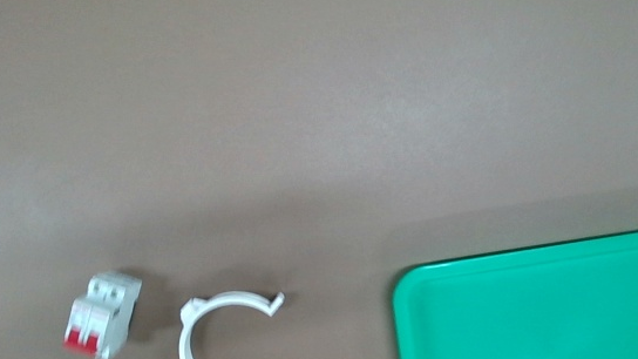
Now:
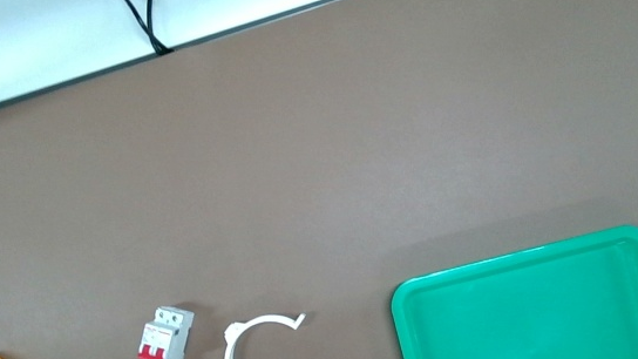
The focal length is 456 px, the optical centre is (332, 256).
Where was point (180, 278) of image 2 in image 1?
[123, 237]
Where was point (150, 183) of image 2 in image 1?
[82, 105]
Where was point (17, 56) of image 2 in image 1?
out of view
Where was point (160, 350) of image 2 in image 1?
[92, 336]
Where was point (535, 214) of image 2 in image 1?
[585, 195]
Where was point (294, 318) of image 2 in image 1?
[270, 299]
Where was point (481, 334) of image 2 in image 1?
[495, 335]
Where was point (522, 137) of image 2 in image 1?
[587, 93]
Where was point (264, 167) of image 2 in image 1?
[241, 97]
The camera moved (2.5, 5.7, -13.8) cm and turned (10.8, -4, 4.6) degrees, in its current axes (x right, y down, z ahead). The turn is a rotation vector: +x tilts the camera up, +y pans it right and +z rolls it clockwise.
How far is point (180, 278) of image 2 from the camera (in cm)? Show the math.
Match in image 1: (123, 237)
Lens distortion: small
With the camera's turn undone = (123, 237) rotated by (-10.8, 4, -4.6) degrees = (161, 338)
Parallax in y = 338 − 278 = 60 px
Pixels from centre = 338 − 256 = 82 px
Depth = (focal length × move down − pixels from centre × move ahead) / parallax = (456 × 5.7 − 82 × (-13.8)) / 60 = (2599.2 − (-1131.6)) / 60 = 3730.8 / 60 = 62.2 cm
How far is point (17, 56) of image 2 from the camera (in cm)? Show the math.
Match in image 1: out of view, so can't triangulate
Depth ≈ 63.2 cm
